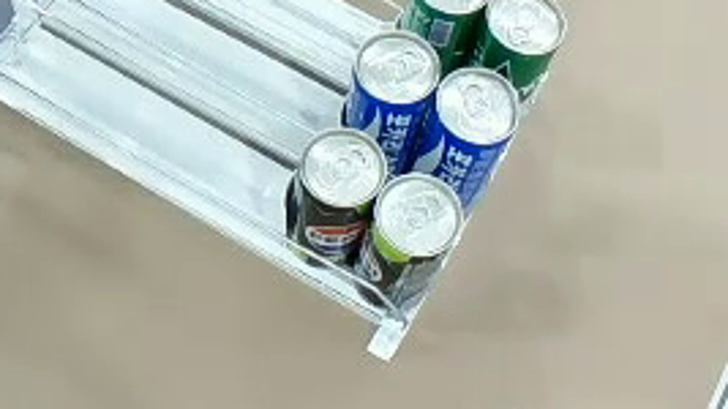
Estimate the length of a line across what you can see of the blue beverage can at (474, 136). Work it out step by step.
Real size ≈ 4.8 cm
Opposite edges: (432, 116), (503, 151)
Size in pixels = √((503 - 432)² + (151 - 116)²) = 79 px
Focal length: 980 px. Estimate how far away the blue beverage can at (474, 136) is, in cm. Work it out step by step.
Distance from the camera = focal length × real size / size in pixels = 980 × 4.8 / 79 = 59.5 cm
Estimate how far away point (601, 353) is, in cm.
64.4
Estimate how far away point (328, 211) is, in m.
0.571
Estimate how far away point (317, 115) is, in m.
0.719
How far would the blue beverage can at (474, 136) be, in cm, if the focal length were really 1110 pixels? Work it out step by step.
Distance from the camera = focal length × real size / size in pixels = 1110 × 4.8 / 79 = 67.4 cm
